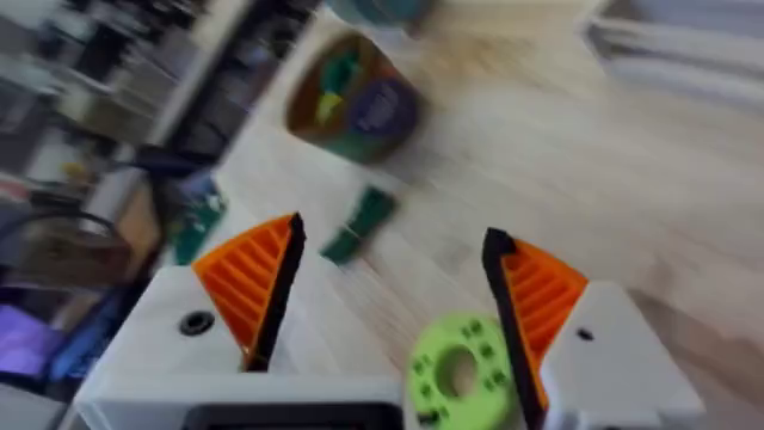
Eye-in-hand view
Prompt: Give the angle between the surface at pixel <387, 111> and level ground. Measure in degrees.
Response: 84

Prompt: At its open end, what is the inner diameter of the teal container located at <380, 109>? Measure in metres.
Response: 0.128

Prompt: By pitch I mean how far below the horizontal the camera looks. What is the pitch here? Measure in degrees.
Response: 37

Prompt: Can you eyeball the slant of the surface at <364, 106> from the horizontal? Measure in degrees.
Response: 82

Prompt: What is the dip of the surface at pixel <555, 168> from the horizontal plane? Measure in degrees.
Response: 0

